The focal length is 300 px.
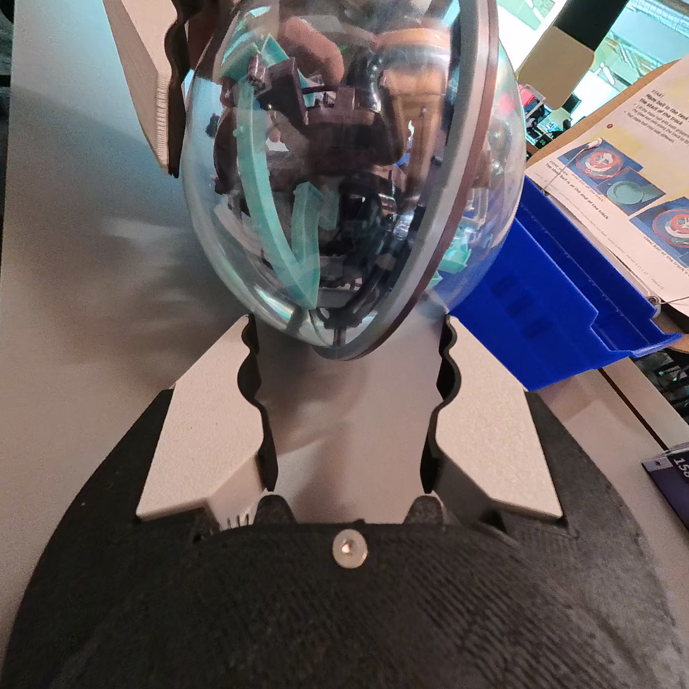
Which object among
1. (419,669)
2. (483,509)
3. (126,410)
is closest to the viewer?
(419,669)

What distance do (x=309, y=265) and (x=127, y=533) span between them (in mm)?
78

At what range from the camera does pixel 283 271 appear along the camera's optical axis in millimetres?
98

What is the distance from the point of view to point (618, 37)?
13.908 ft

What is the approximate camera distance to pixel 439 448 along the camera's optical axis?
7.1 centimetres

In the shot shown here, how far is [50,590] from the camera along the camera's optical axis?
49mm

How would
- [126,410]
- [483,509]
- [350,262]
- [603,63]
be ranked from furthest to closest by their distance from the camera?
[603,63] > [126,410] > [350,262] > [483,509]

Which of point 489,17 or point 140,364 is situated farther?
point 140,364

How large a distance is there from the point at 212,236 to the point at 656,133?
1.821 feet

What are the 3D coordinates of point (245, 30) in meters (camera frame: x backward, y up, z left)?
(-0.089, 0.095, 0.029)

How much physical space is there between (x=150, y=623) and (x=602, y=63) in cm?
689.6

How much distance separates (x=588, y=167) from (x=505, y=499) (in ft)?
1.701

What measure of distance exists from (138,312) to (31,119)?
0.161 m

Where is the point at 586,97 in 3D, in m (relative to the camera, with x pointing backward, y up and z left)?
(-3.836, 3.269, -3.199)

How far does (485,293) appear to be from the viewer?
0.886 feet

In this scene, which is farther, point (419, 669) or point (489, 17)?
point (489, 17)

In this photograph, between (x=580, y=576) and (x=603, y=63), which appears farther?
(x=603, y=63)

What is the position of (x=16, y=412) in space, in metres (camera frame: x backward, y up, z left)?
(-0.117, -0.026, 0.125)

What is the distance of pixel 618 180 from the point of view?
0.373 m

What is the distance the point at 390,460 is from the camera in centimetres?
18.3

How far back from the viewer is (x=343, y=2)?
83 mm

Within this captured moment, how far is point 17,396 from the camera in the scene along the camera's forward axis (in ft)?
0.393

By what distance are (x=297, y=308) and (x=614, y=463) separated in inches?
14.93
